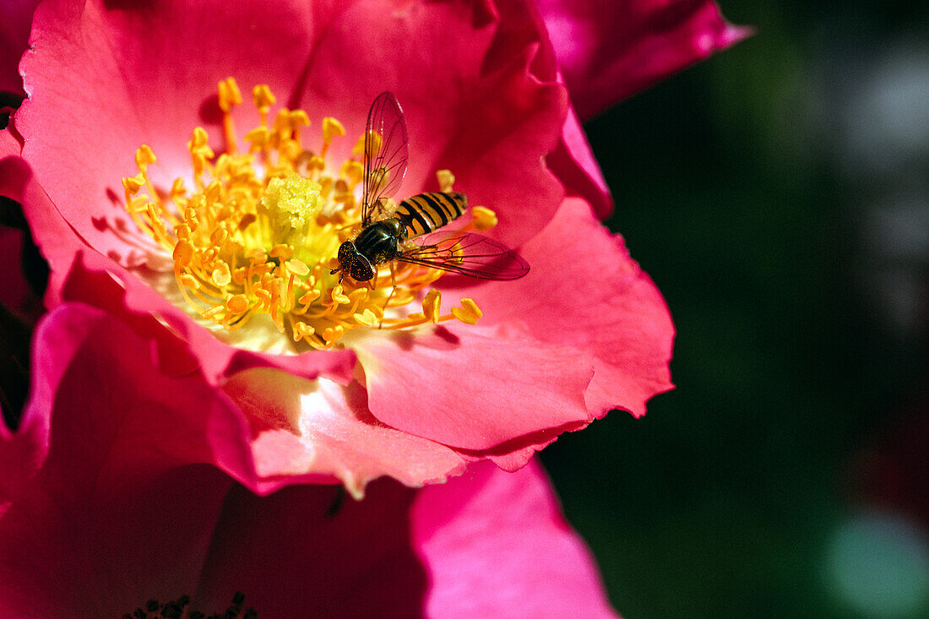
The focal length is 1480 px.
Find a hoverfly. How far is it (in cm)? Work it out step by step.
Location: (412, 214)
Endpoints: (364, 135), (481, 278)
Size in pixels = sqrt((481 - 364)**2 + (278 - 135)**2) = 185 px
Real size ~ 1.2 cm
Depth = focal length * real size / size in pixels = 1480 * 1.2 / 185 = 9.6 cm
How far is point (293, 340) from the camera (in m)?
0.09
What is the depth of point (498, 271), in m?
0.09
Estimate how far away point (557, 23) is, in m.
0.09
